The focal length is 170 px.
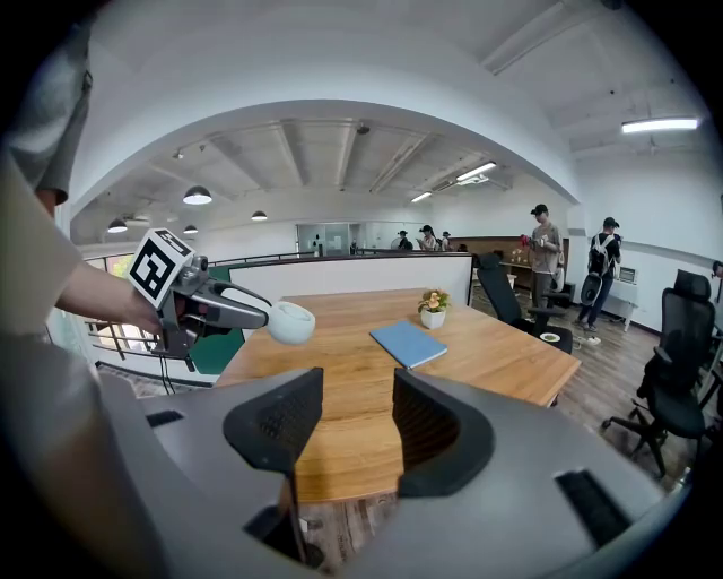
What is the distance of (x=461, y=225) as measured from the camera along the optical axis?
5.293 m

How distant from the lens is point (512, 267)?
380.3 cm

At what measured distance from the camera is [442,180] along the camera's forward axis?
4.560m

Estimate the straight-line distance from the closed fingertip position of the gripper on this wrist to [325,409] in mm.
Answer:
267

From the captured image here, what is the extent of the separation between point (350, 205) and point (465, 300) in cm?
548.8

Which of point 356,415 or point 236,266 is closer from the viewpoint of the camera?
point 356,415

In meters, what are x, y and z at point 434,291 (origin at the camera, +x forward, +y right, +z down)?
(0.612, 0.266, 0.018)

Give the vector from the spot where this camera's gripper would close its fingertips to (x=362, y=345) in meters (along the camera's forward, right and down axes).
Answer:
(0.411, 0.004, 0.131)

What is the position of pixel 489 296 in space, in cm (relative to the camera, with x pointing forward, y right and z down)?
(111.2, 94.8, 7.8)

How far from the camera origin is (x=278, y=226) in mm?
5405

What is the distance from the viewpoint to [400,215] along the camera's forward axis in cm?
611.5

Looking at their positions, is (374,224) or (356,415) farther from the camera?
(374,224)

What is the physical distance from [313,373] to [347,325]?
0.569m

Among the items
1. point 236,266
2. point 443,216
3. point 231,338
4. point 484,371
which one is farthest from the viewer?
point 443,216

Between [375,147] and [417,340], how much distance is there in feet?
15.514

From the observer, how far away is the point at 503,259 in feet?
13.063

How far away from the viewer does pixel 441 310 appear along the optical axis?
60.1 cm

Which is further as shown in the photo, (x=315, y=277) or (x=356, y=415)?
(x=315, y=277)

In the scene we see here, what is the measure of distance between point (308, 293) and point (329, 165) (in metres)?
5.135

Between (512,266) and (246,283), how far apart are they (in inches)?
217.74

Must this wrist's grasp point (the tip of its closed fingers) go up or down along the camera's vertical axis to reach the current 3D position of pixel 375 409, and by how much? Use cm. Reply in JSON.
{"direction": "down", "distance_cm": 18.5}

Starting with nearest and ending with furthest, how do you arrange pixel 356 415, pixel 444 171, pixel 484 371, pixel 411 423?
1. pixel 411 423
2. pixel 356 415
3. pixel 484 371
4. pixel 444 171

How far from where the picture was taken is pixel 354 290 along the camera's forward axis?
3.762 feet

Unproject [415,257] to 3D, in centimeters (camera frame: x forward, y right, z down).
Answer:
(117.5, 36.9, -20.7)

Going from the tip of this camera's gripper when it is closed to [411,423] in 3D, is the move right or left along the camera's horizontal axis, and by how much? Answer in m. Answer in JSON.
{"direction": "right", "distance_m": 0.036}

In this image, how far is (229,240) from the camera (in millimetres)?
5097

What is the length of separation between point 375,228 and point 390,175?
1881 millimetres
